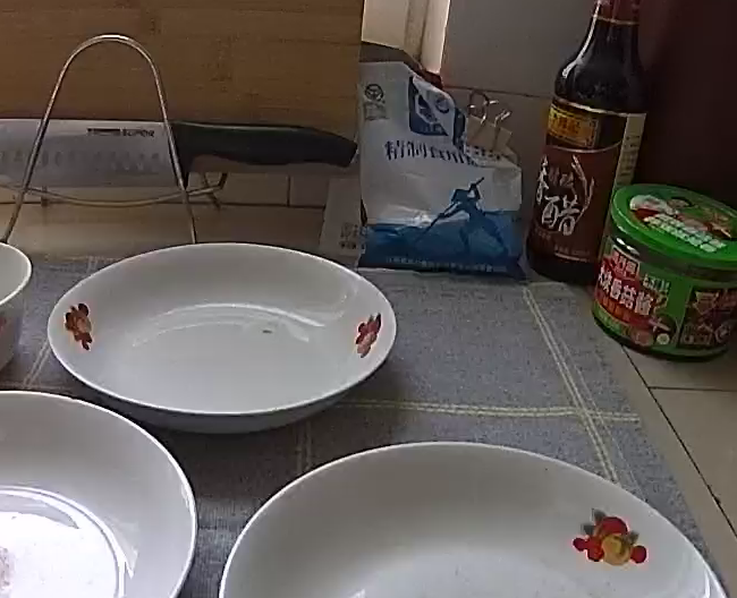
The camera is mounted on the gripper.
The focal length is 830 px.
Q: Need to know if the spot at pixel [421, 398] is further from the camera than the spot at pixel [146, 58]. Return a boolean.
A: false
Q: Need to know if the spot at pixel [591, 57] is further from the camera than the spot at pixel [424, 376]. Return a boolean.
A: true
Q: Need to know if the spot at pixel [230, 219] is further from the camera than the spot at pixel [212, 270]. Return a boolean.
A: true
